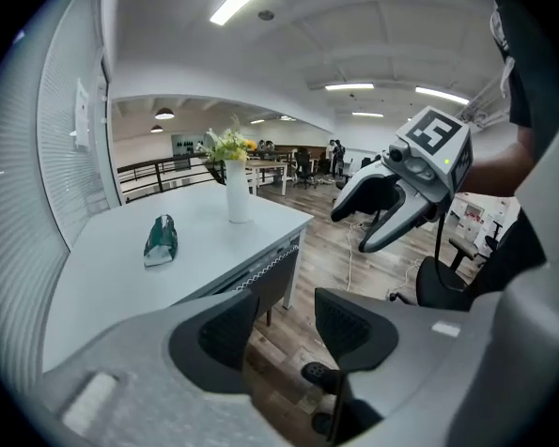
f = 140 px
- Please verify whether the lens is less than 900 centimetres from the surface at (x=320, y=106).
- Yep.
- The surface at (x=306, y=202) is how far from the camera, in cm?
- I'd estimate 297.8 centimetres.
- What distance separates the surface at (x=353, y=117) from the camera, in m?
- I'd estimate 4.331 metres.
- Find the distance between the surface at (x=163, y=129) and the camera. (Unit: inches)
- It's roughly 115.9 inches from the lens.
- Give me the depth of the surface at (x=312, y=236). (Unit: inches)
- That's 75.4 inches.
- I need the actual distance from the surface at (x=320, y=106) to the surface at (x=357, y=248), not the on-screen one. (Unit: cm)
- Around 520.2 centimetres.
